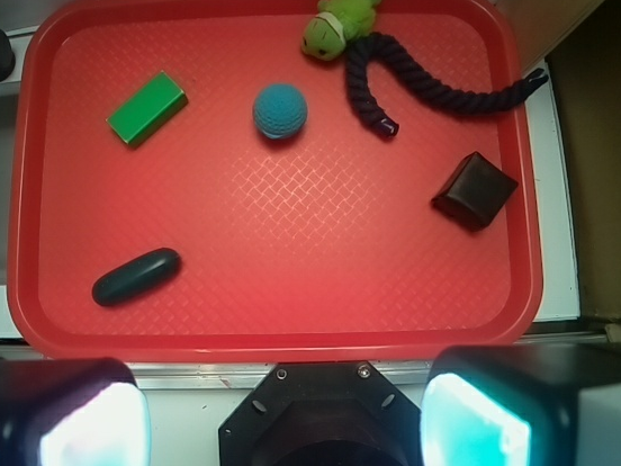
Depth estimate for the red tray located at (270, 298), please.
About 27.7 cm.
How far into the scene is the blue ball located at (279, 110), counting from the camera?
Looks like 26.8 cm.
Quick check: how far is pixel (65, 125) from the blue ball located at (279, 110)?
Around 17.8 cm.
